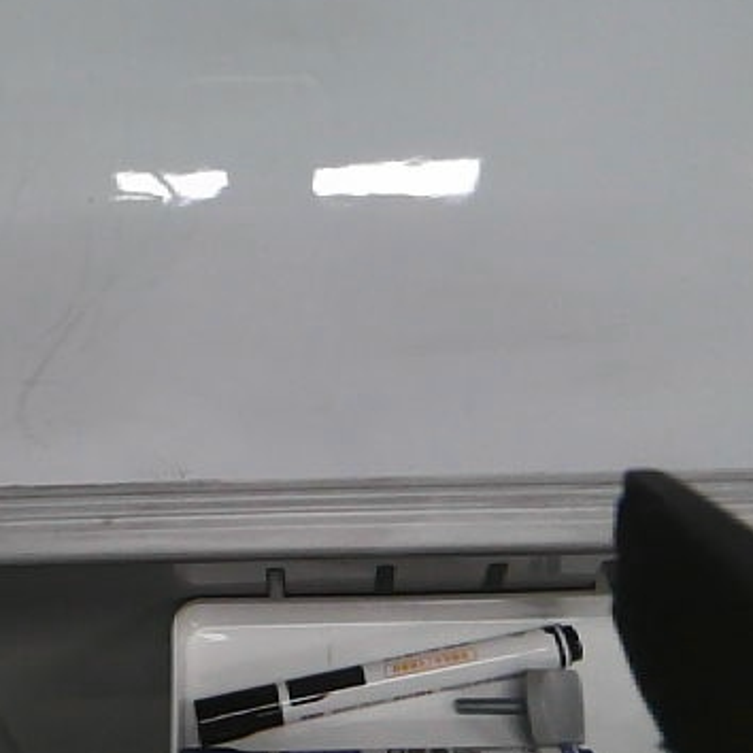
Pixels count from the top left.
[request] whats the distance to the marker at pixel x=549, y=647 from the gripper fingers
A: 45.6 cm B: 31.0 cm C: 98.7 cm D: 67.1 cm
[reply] B
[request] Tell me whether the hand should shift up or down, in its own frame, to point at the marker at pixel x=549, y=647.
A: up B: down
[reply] B
